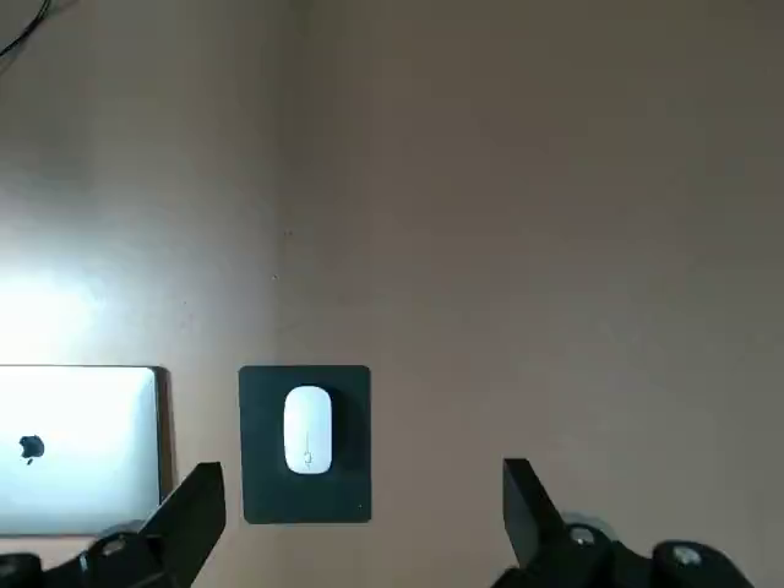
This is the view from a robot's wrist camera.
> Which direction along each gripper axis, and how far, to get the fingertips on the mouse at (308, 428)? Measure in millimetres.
Shift 95 mm left, 149 mm down and 394 mm forward.
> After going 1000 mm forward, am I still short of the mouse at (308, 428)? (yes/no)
No.
